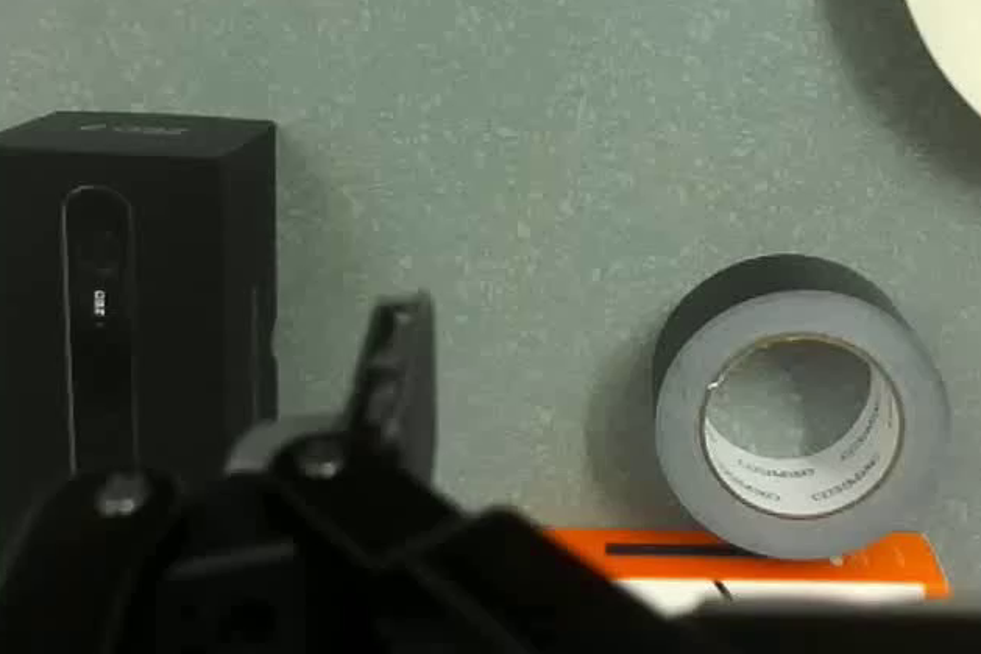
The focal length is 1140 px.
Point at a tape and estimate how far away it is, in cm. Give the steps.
Location: (807, 508)
Edge pixels: (655, 406), (947, 406)
Size in the image = 947 - 655 = 292 px
Actual size ≈ 11.6 cm
Depth = focal length × actual size / size in the image = 1140 × 11.6 / 292 = 45.3 cm
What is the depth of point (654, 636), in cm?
8.4
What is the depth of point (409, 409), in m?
0.13
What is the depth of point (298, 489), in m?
0.11
